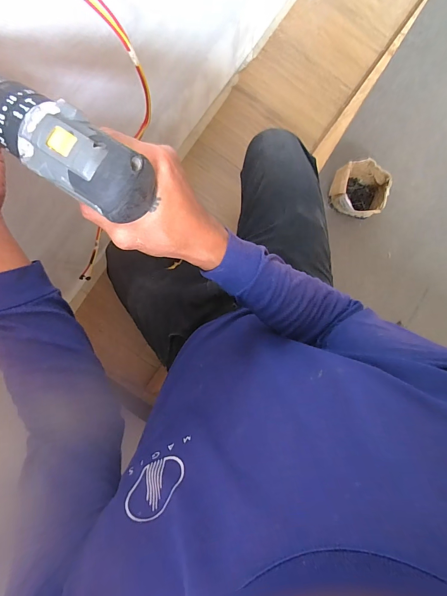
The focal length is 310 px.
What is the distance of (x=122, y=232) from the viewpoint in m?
0.253

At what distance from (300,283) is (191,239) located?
138 mm

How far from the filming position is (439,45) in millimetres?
887

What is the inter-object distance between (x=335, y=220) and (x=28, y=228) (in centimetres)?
75.3

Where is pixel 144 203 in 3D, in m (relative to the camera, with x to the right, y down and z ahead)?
(-0.058, -0.070, 0.228)

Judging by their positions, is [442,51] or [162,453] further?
[442,51]

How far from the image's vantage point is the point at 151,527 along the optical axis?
0.221m

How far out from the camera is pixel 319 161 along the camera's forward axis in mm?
874

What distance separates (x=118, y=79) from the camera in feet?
1.586

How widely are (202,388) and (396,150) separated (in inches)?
36.19

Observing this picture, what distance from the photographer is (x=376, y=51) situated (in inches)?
36.13

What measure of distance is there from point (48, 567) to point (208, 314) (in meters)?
0.388

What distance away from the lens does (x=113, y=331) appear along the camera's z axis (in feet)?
2.821

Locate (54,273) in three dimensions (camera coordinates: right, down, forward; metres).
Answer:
(-0.375, -0.054, 0.681)

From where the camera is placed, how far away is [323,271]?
550 mm

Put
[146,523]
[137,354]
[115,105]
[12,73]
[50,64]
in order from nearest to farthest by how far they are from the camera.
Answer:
[146,523] < [12,73] < [50,64] < [115,105] < [137,354]

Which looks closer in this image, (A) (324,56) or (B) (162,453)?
(B) (162,453)

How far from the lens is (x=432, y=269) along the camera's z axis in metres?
0.929

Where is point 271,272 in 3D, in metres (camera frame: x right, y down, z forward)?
(0.051, -0.027, 0.323)

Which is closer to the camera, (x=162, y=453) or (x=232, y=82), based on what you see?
(x=162, y=453)

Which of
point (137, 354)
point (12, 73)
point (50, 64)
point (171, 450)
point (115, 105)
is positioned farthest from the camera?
point (137, 354)

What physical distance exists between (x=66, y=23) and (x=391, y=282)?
0.879 m

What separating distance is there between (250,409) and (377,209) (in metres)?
0.718
